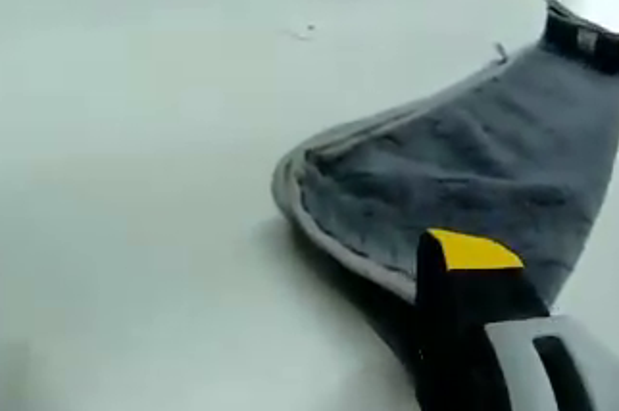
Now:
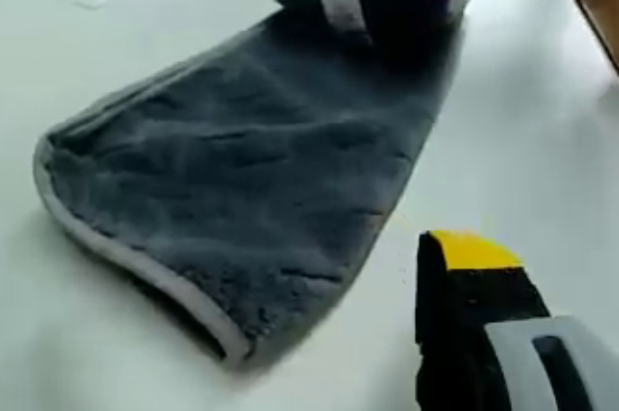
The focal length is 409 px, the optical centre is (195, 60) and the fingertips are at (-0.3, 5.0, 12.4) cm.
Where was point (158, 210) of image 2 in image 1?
[397, 237]
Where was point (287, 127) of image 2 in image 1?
[499, 181]
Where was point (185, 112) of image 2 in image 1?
[411, 153]
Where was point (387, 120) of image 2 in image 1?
[574, 185]
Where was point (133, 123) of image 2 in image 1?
[369, 155]
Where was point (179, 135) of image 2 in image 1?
[416, 173]
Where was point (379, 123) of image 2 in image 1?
[569, 188]
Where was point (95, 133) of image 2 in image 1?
[339, 157]
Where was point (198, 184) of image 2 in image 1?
[428, 219]
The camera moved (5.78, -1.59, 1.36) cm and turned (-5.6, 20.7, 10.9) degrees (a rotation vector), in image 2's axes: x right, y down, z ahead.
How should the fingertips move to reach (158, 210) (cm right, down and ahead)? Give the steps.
Same point in image 1: (397, 237)
Lens distortion: too large to triangulate
Estimated depth ≈ 16.8 cm
Right of the camera ≈ -1.6 cm
Down from the camera ≈ 6.5 cm
Offset = (right, down, depth) − fingertips = (-1.6, 6.5, 16.8) − (-0.3, 5.0, 12.4) = (-1.3, 1.5, 4.4) cm
If I closed now, would that point be between the fingertips? no
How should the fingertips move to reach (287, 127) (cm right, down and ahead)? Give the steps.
Same point in image 1: (499, 181)
Lens distortion: too large to triangulate
Estimated depth ≈ 22.2 cm
Right of the camera ≈ 5.1 cm
Down from the camera ≈ 3.8 cm
Offset = (right, down, depth) − fingertips = (5.1, 3.8, 22.2) − (-0.3, 5.0, 12.4) = (5.4, -1.2, 9.8) cm
If I closed now, would that point be between the fingertips? no
